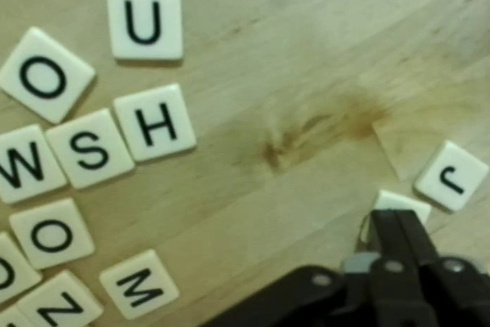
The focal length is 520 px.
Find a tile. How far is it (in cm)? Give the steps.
Pixel: (44, 75)
Edge pixels: (24, 104), (65, 48)
Apparent size = sqrt((65 - 24)**2 + (104 - 48)**2) = 69 px
Actual size ~ 1.9 cm
Depth = focal length * actual size / apparent size = 520 * 1.9 / 69 = 14.3 cm
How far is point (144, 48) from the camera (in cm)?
13.9
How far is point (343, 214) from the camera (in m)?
0.172
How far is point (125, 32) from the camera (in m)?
0.137
